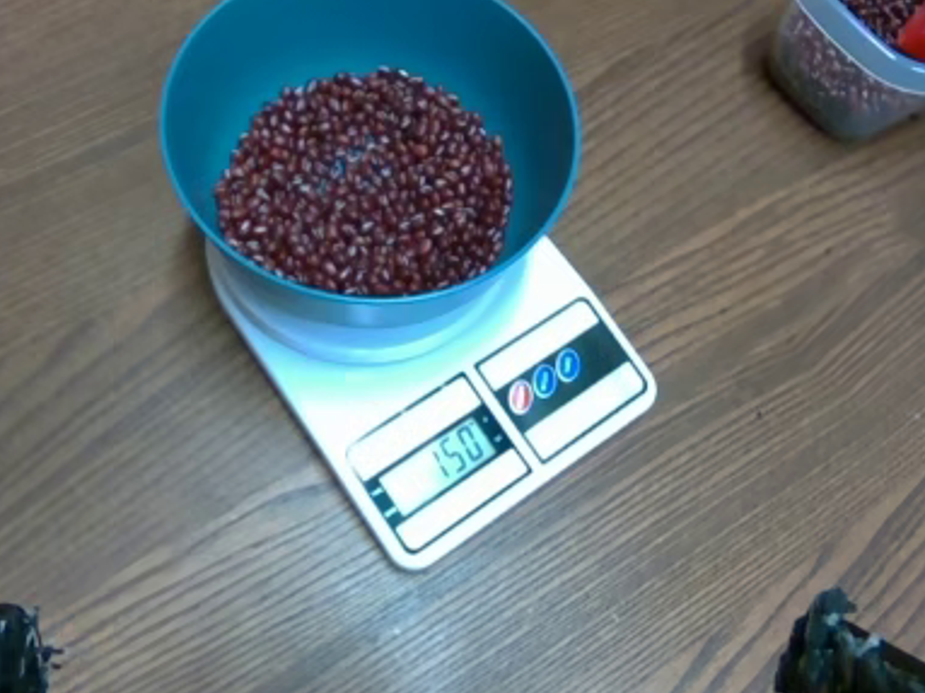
The blue bowl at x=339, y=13, left or right of the fingertips, and how much? (Unit: m) A rough figure will do. Answer: 0.04 to the left
In this wrist-cam shot, should you move up or down to point straight at the blue bowl? Answer: up
Check whether the white scale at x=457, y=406 sits less than 0.19 metres away from the jaw tips. Answer: No
What depth does the camera see the blue bowl at? (Unit: m) A rough figure will do. Answer: 0.35
